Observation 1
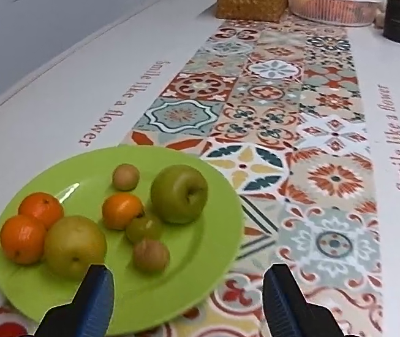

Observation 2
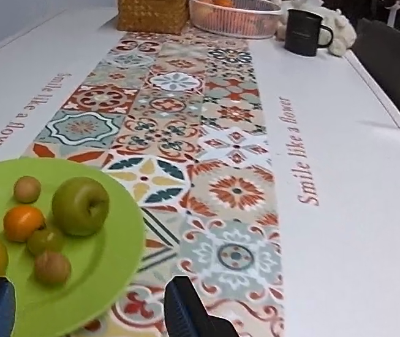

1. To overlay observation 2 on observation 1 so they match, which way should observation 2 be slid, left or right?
right
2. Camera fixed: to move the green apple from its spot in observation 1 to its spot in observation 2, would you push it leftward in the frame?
yes
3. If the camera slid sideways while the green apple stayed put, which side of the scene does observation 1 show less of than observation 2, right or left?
right
